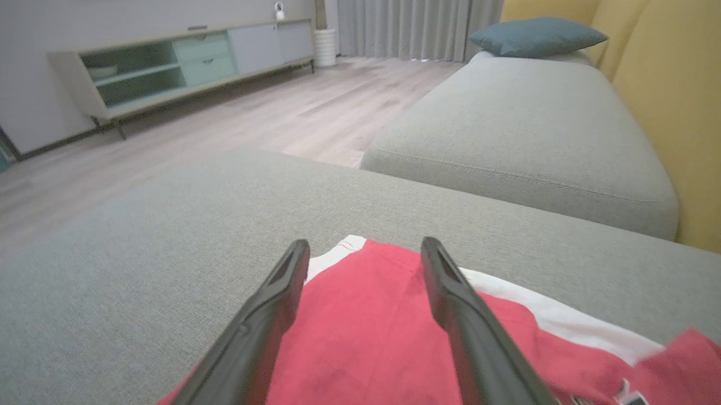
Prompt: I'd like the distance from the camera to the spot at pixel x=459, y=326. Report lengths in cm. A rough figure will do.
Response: The depth is 7 centimeters.

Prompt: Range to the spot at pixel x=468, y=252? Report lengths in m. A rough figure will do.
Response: Somewhere near 0.26 meters.

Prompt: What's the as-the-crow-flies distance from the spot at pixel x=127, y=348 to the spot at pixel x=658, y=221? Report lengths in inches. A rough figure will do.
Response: Roughly 26 inches in a straight line.

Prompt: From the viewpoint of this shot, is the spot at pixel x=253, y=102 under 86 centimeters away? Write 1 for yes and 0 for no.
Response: 0

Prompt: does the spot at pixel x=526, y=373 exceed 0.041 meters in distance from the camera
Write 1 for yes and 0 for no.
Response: 1

